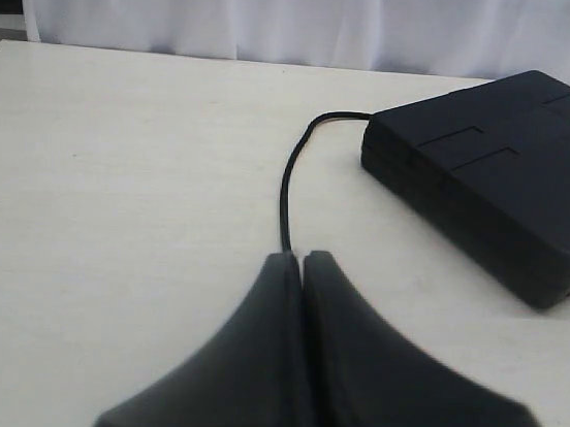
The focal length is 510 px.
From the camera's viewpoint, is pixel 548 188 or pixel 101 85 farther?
pixel 101 85

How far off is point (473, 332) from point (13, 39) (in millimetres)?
627

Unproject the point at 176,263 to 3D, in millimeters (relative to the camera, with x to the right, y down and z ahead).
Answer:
(-76, 35, 361)

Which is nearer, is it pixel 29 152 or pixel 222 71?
pixel 29 152

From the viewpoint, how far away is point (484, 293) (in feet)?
1.24

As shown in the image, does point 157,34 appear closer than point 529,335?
No

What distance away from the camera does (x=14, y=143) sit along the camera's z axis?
448mm

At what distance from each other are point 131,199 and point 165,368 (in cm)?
15.8

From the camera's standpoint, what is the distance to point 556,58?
722 mm

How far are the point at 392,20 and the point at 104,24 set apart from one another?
1.193ft

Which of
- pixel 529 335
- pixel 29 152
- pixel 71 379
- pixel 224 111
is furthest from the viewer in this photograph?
pixel 224 111

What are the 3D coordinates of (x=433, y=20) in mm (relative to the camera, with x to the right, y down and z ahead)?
(197, -258, 660)

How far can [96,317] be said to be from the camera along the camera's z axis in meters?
0.32

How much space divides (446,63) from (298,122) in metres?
0.29

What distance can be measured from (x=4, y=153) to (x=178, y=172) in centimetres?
14.4

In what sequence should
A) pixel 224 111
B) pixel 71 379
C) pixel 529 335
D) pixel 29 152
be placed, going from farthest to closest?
pixel 224 111 > pixel 29 152 > pixel 529 335 > pixel 71 379

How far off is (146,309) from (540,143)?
350 mm

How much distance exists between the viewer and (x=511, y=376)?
0.32m

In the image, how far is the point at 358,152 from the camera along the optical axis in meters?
0.51

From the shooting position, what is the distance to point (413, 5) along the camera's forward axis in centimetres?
64.2

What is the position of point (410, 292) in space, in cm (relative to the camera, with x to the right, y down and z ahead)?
(9.0, 5.6, 36.8)

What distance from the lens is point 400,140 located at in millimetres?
421

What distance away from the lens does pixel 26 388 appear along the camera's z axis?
0.28m
